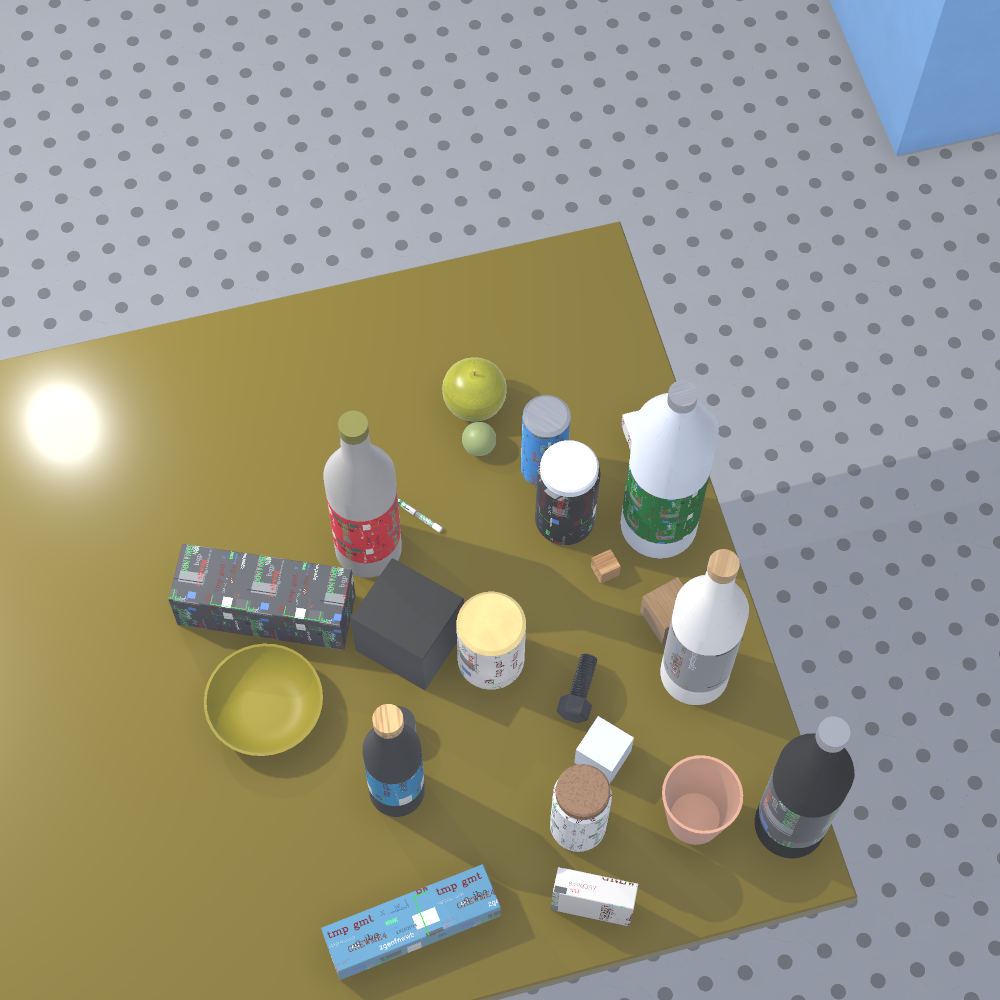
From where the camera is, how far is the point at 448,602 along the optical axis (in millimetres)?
2151

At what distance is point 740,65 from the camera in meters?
3.351

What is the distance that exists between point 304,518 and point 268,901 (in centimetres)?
44.5

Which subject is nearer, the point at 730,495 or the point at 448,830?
the point at 448,830

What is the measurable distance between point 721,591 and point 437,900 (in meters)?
0.440

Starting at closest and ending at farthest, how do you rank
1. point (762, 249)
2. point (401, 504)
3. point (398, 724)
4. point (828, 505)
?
point (398, 724) → point (401, 504) → point (828, 505) → point (762, 249)

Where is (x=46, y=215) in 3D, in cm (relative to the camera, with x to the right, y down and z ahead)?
(-72.7, -45.6, 321.1)

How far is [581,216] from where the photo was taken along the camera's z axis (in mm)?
3219

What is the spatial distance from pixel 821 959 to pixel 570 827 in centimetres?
79.9

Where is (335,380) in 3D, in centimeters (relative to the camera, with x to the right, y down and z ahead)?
(-19.5, -14.2, 237.6)

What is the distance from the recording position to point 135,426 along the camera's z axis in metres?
2.348

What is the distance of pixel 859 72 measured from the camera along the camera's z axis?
131.76 inches

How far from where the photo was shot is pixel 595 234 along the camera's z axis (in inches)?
97.16

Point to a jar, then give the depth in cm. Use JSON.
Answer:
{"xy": [580, 807], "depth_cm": 202.0}

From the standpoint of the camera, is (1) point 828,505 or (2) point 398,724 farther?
(1) point 828,505

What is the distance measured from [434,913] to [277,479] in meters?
0.551

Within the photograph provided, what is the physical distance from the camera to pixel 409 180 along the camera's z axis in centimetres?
324.6

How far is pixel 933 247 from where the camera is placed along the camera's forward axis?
3.198 metres
